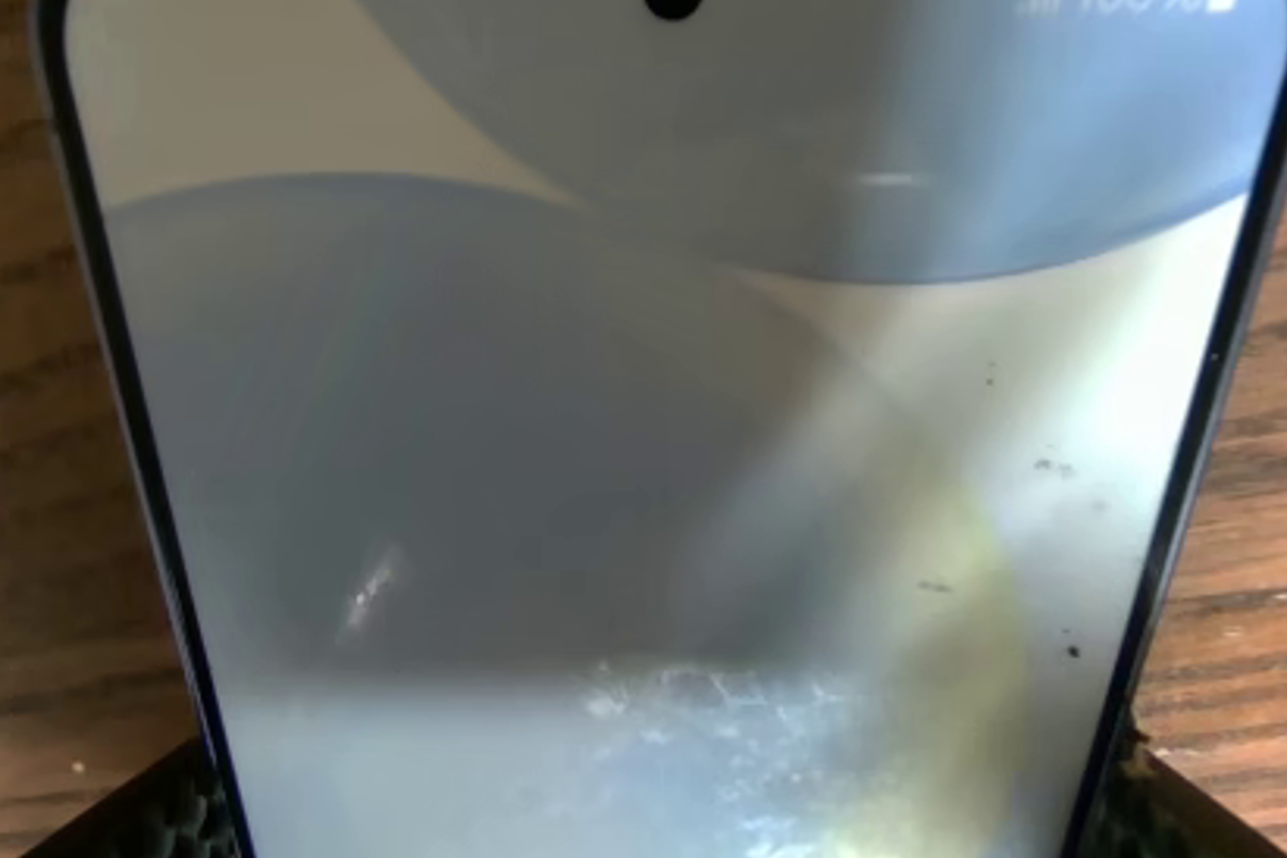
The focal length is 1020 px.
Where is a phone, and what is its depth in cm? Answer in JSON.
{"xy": [677, 217], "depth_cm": 6.0}
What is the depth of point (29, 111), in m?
0.068
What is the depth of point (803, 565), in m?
0.071
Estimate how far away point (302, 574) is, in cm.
7.2
